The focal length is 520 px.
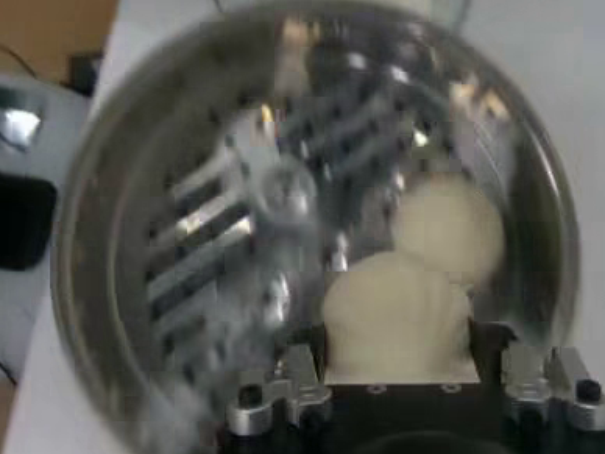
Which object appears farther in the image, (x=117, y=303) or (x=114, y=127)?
(x=117, y=303)

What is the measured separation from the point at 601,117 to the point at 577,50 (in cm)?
8.1

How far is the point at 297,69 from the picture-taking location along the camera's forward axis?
36.4 centimetres

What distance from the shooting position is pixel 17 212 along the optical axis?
966mm

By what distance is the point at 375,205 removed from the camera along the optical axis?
0.364m

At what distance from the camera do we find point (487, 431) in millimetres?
140

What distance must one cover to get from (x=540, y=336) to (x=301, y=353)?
0.584 feet

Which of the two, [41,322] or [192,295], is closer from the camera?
[192,295]

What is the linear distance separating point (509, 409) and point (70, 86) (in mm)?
1332

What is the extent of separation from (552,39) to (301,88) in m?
0.338

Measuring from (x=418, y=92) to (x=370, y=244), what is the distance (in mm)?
117

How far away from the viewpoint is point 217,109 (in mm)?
373

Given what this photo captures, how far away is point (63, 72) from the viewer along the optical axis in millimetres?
1291

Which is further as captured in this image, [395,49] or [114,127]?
[395,49]

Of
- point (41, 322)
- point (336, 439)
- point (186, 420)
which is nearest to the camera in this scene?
point (336, 439)

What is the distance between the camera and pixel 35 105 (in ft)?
3.558

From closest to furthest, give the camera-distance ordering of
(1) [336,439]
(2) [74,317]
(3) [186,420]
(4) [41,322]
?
(1) [336,439] → (2) [74,317] → (3) [186,420] → (4) [41,322]

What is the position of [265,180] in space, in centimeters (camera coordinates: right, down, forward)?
(-2.4, -3.3, 36.6)

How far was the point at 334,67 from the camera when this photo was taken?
365 mm

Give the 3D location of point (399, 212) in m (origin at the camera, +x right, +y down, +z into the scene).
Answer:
(0.067, -0.010, 0.347)

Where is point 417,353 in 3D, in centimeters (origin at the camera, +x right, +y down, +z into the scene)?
(4.9, 5.4, 21.4)

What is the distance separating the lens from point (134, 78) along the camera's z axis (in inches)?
11.84

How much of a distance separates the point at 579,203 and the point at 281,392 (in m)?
0.465
